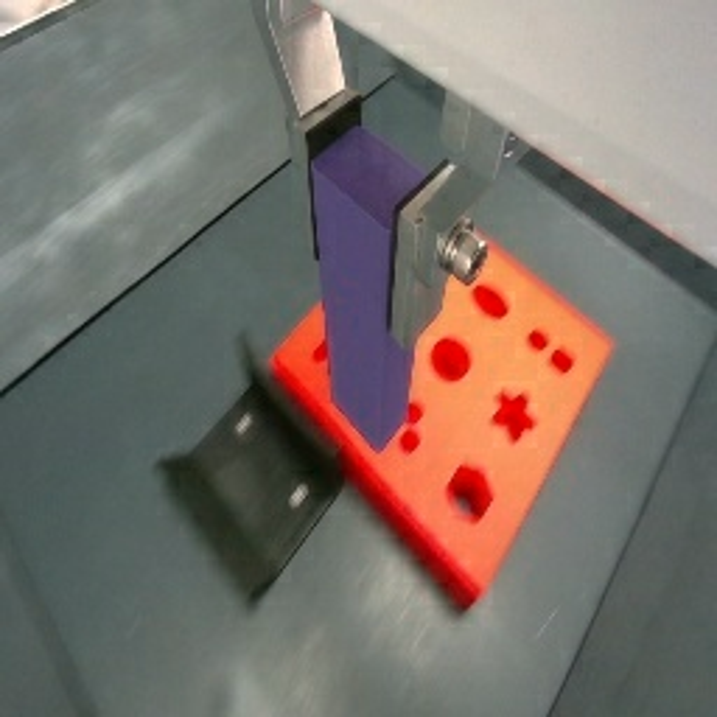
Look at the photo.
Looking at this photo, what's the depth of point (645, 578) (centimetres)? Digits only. 35.3
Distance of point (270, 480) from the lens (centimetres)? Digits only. 39.5
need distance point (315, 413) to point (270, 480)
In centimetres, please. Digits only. 6.4
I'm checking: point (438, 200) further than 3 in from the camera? yep
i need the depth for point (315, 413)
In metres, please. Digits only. 0.382
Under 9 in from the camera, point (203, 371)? nope
